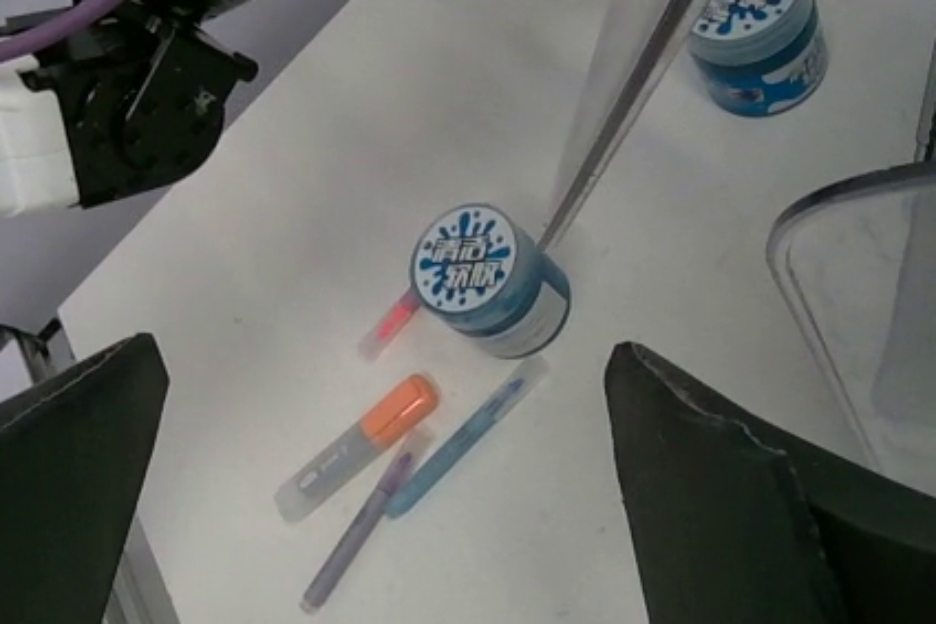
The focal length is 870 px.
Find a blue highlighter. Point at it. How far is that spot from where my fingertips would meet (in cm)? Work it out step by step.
Where the fingertips would meet: pixel (383, 363), depth ~ 14.9 cm
Blue highlighter: pixel (530, 373), depth ~ 47.5 cm
Forward = object depth - fingertip depth = 47.5 - 14.9 = 32.6 cm
Right of the fingertips ~ 6.7 cm
Down from the fingertips ~ 4.2 cm
Distance = sqrt(forward**2 + right**2 + down**2) = sqrt(32.6**2 + 6.7**2 + 4.2**2) = 33.5 cm
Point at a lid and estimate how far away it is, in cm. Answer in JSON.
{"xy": [756, 12], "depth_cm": 41.3}
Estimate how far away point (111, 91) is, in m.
0.32
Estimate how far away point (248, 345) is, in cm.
59.4
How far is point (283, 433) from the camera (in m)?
0.55
